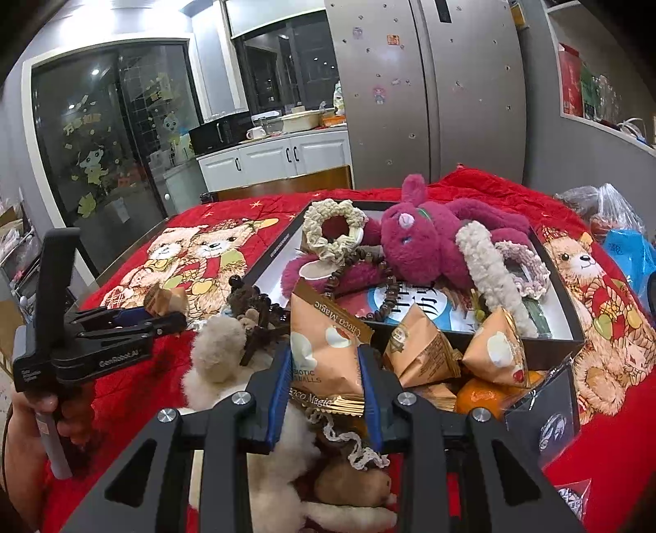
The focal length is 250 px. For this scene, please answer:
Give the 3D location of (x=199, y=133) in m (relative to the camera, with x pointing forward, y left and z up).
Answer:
(1.605, 1.005, 1.219)

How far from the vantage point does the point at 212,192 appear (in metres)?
0.66

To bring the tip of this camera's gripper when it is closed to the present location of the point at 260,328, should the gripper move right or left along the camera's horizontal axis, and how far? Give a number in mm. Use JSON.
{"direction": "left", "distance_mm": 43}

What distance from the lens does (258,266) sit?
0.26 meters

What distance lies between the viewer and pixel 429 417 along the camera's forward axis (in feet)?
0.21

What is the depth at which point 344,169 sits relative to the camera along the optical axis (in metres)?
0.57

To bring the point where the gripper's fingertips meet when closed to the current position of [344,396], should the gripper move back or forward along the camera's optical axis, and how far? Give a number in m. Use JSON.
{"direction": "back", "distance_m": 0.030}

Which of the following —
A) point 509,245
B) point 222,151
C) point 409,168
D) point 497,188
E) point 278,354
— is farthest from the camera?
point 222,151

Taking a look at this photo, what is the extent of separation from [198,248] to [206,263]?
2.88 inches

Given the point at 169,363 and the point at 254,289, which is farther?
the point at 169,363

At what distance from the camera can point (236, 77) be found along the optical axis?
155.8cm

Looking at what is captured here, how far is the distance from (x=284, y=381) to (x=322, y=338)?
0.089 ft

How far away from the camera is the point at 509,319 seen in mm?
130

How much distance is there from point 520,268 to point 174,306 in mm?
364

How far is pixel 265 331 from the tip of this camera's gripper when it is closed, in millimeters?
52

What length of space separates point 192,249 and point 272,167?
1.51 metres

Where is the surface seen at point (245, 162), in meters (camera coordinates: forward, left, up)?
(1.696, 0.587, 0.921)

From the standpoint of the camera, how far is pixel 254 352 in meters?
0.16

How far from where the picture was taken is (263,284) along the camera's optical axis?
26.0 centimetres

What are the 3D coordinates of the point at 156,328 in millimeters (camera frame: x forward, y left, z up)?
(177, 140, -38)

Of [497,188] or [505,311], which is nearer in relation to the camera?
[505,311]

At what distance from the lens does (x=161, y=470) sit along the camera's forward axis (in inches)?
1.61

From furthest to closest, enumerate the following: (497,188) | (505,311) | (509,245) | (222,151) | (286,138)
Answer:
1. (222,151)
2. (286,138)
3. (497,188)
4. (509,245)
5. (505,311)

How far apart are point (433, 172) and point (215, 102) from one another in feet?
6.56

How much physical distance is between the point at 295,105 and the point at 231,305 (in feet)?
7.13

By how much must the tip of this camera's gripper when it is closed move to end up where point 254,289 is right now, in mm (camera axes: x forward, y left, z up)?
(58, 53, 32)
